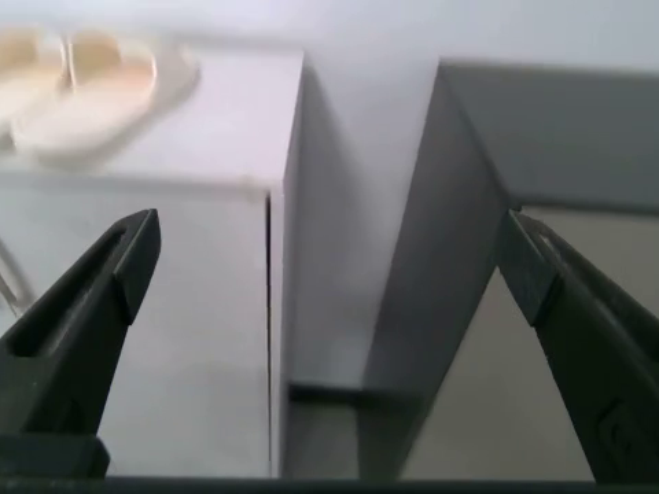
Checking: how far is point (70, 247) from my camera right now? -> approximately 37.7 centimetres
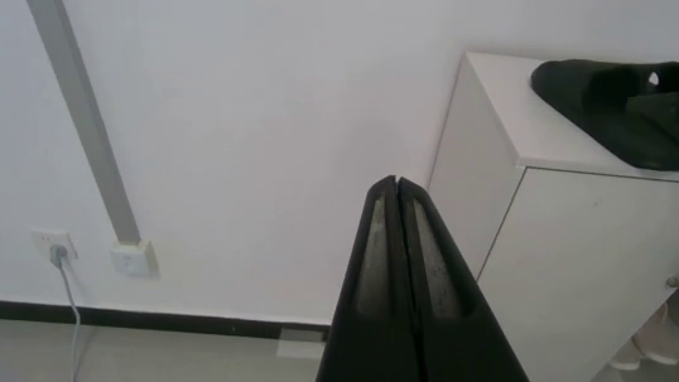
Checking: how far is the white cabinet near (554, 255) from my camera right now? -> approximately 30.2 centimetres
